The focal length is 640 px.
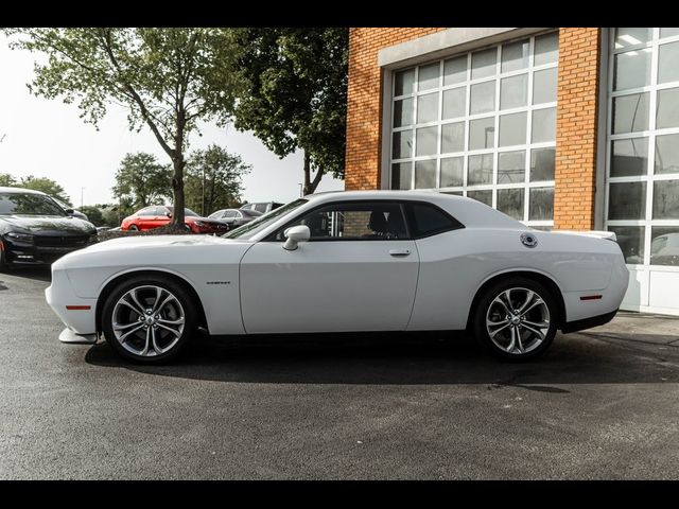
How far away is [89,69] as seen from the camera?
23641 millimetres

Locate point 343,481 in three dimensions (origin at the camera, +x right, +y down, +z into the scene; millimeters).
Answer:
(17, 1056, 2982)

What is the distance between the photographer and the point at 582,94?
30.6 feet

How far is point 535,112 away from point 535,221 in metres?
1.71

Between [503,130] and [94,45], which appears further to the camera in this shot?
[94,45]

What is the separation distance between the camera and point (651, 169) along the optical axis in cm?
883

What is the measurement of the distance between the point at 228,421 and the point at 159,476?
2.89 feet

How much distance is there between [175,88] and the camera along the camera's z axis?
24.0 meters

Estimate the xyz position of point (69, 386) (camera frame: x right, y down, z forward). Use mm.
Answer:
(-1935, 947, 4605)

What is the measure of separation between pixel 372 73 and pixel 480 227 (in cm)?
779

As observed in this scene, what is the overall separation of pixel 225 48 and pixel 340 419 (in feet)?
70.9

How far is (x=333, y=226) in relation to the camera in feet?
17.8

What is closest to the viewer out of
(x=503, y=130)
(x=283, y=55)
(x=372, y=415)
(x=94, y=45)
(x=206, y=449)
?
(x=206, y=449)

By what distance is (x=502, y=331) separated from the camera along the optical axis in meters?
5.57

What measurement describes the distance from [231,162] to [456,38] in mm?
63699

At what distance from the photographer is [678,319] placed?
8.16m

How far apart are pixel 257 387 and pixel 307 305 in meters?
0.87

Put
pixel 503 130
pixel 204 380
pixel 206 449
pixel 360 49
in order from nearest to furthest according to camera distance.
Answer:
pixel 206 449, pixel 204 380, pixel 503 130, pixel 360 49

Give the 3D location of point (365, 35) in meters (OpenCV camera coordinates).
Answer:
(0.52, -4.40, 12.89)

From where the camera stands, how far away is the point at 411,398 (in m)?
4.45

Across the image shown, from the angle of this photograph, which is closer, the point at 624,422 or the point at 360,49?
the point at 624,422

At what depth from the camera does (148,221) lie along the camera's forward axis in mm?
29266

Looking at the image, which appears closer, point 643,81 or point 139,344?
point 139,344
